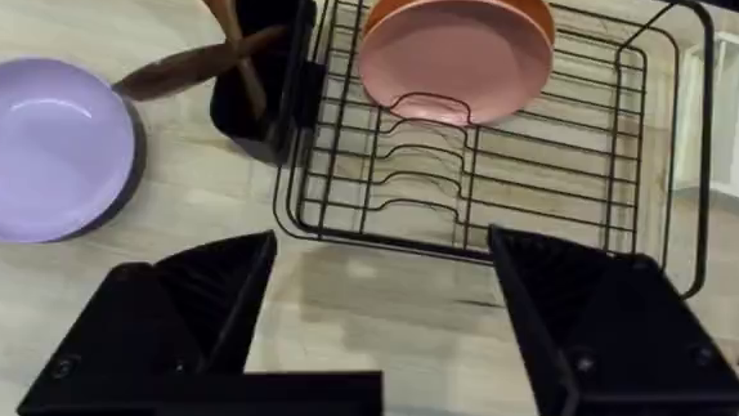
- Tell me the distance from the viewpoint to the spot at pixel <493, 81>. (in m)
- 0.456 m.
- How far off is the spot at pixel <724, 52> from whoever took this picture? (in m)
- 0.533 m.
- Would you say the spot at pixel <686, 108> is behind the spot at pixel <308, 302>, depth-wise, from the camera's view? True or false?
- True.
